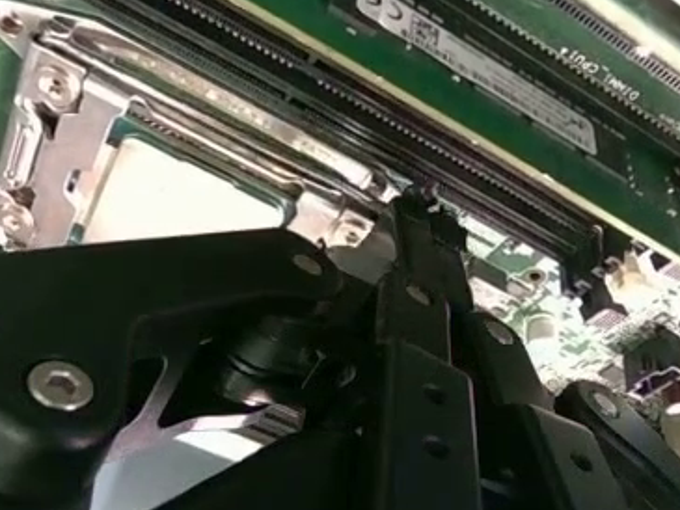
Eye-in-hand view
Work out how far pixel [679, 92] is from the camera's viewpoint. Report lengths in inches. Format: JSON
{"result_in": 4.9}
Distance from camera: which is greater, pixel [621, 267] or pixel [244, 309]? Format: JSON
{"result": "pixel [621, 267]"}
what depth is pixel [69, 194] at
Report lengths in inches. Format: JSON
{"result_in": 6.7}
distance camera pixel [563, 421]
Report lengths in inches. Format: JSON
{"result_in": 3.9}
